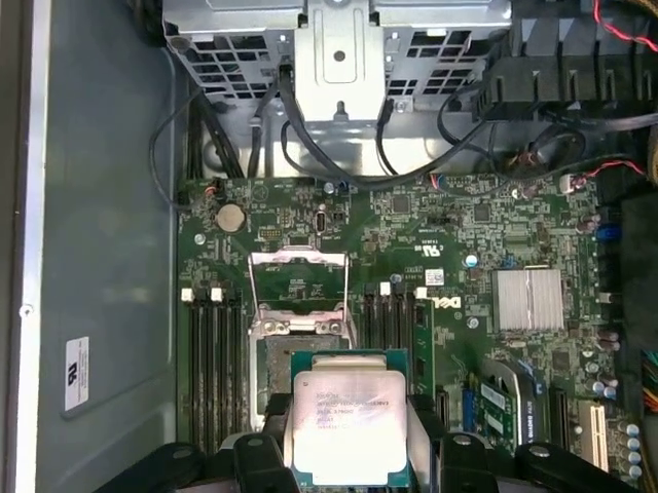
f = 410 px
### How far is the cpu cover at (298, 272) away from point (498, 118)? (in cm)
That's roughly 16.5 centimeters.

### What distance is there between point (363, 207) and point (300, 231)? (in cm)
4.9 centimeters

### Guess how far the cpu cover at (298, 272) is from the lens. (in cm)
Maybe 29.4 centimeters.

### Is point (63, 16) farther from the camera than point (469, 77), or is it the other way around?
Point (469, 77) is farther.

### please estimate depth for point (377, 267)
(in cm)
It's roughly 29.3 centimeters from the lens.

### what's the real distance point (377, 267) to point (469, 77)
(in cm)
Looks like 14.6 centimeters.

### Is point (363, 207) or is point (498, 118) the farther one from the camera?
Point (363, 207) lies farther out.

